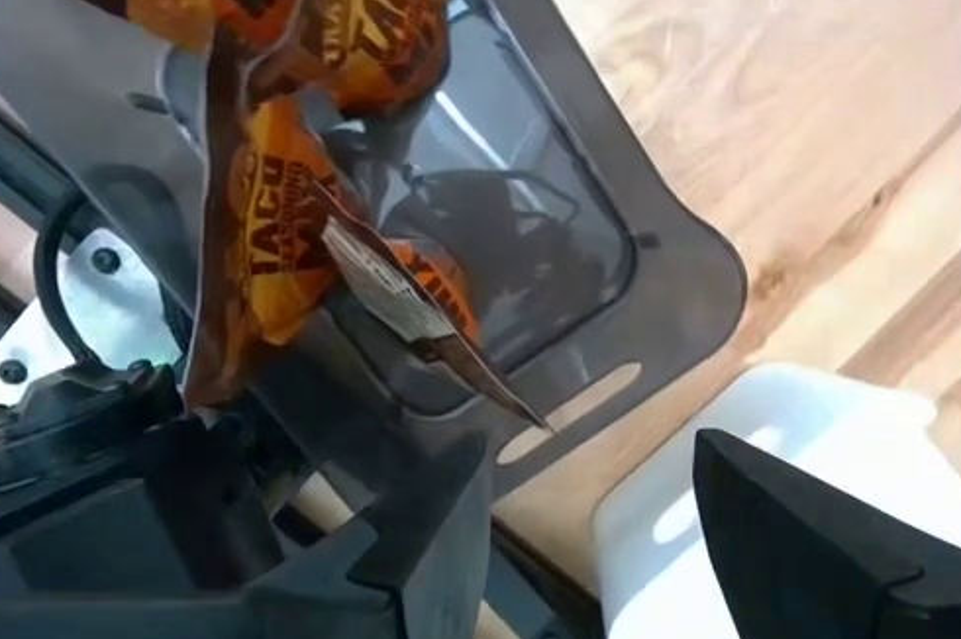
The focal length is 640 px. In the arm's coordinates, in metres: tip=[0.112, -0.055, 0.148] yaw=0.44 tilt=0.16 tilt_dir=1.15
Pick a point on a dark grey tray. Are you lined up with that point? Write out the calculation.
Dark grey tray: pixel (508, 171)
Spot straight below the gripper: (503, 305)
Error right in the picture ≈ 0.003 m
Error up in the picture ≈ 0.054 m
Picture right, in the arm's axes = (cos(yaw), sin(yaw)) = (cos(0.44), sin(0.44)) = (0.905, 0.426)
Picture up, in the arm's axes = (-sin(yaw), cos(yaw)) = (-0.426, 0.905)
Move = error right × picture right + error up × picture up = 0.003 × (0.905, 0.426) + 0.054 × (-0.426, 0.905) = (-0.020, 0.050) m
Goal = tip + move = (0.112, -0.055) + (-0.020, 0.050) = (0.092, -0.005) m
Length of the move = √((-0.020)² + 0.050²) = 0.054 m
Lined up (within 0.02 m)? 0.054 ≥ 0.02, so no
